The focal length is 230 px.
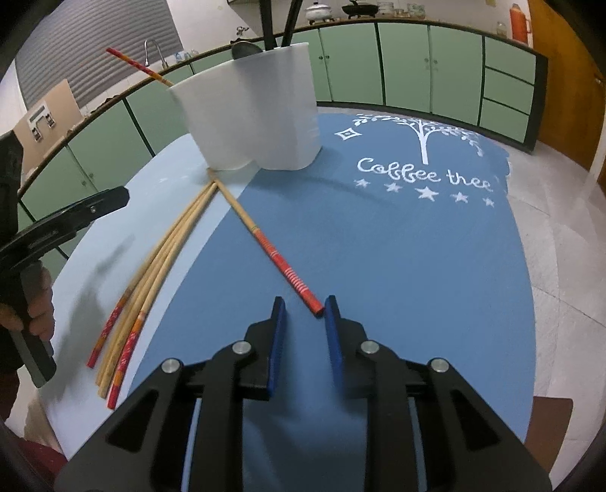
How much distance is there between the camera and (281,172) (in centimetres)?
22.5

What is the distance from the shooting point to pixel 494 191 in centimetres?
15.3

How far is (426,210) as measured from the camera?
15.7 cm

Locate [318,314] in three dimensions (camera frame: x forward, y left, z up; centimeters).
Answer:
(12.6, -0.8, -3.7)

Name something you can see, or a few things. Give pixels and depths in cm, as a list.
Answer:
- darker blue mat (416,265): 13.2 cm

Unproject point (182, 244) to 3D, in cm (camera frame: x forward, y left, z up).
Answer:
(18.9, 10.9, 0.3)

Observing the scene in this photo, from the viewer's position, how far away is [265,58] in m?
0.131

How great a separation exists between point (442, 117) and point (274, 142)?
1678mm

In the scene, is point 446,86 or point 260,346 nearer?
point 260,346

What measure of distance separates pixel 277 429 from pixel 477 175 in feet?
0.832

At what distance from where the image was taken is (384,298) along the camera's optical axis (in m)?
0.124

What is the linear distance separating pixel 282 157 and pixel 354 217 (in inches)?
3.94

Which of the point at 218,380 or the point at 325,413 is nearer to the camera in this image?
the point at 218,380

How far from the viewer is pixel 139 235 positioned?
0.218 metres

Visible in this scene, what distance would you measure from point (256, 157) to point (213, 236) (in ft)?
0.332

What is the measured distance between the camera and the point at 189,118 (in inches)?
7.86

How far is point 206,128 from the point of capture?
0.208 metres

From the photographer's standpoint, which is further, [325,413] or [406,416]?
[325,413]
